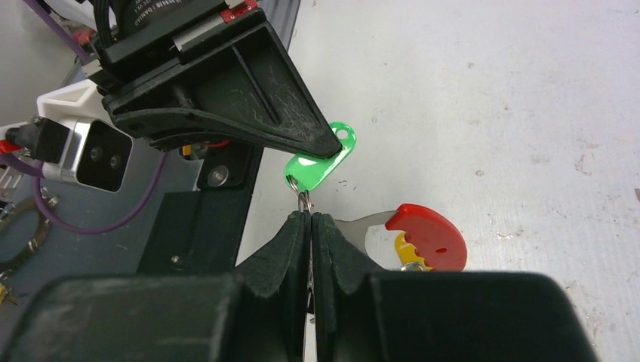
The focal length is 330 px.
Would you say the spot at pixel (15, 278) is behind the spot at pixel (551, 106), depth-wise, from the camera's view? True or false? True.
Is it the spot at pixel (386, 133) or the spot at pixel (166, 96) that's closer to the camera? The spot at pixel (166, 96) is closest.
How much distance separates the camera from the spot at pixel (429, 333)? 3.0 centimetres.
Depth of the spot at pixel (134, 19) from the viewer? Close to 18.1 centimetres.
